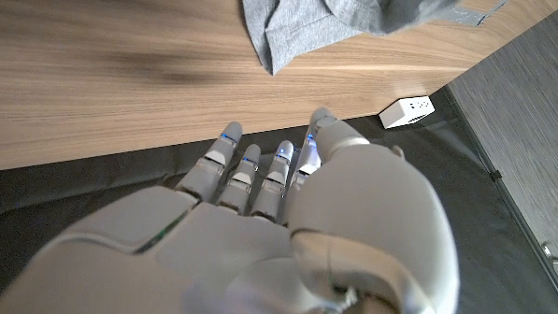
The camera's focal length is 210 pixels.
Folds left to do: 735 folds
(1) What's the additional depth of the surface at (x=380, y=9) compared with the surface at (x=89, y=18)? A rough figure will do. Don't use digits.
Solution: three inches
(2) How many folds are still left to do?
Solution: There are 735 folds left to do.
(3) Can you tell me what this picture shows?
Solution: A pale robotic hand reaches toward a wood-grain surface with grey fabric on it, with dark material and a small white box-like object nearby.
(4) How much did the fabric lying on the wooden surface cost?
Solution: Can't tell from the photo.
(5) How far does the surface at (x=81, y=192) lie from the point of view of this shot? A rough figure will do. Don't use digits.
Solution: eleven inches
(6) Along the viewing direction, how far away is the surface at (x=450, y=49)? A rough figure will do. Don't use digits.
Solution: fifteen inches
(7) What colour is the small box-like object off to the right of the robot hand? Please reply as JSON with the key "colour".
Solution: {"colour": "white"}
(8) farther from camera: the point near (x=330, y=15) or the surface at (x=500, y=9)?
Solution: the surface at (x=500, y=9)
